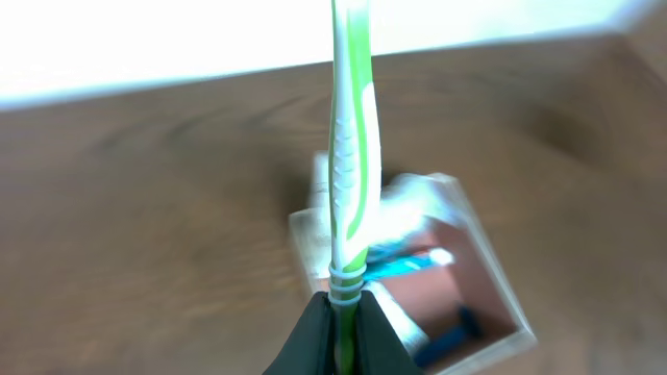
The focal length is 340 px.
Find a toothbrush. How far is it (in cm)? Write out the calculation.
Pixel: (355, 167)
Edge pixels: (329, 187), (379, 187)
Size in the image = 379 - 329 = 50 px
Actual size ~ 1.3 cm
Distance from the camera = focal length * actual size / size in the image = 340 * 1.3 / 50 = 8.8 cm
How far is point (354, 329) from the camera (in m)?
0.072
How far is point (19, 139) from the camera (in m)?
0.435
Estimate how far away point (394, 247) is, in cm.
44.8
